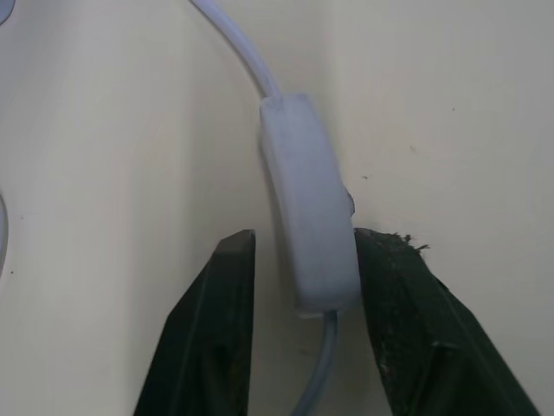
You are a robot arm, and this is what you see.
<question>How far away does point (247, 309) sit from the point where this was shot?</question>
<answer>7.2 centimetres</answer>
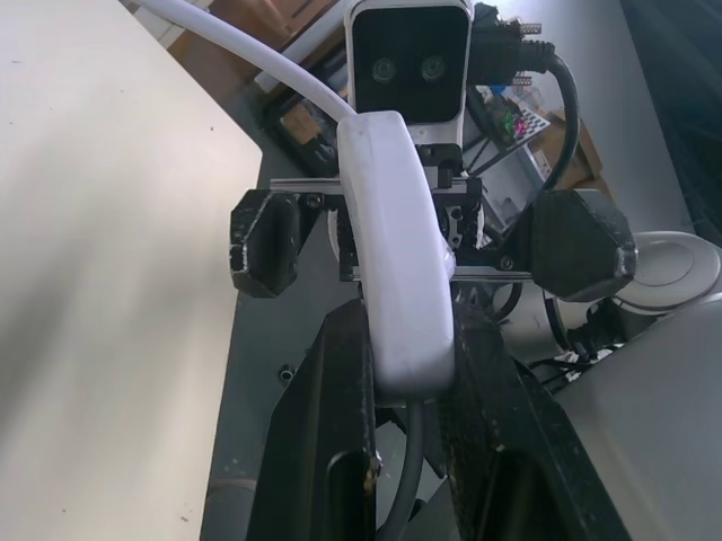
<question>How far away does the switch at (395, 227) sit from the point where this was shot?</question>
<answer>7.8 centimetres</answer>
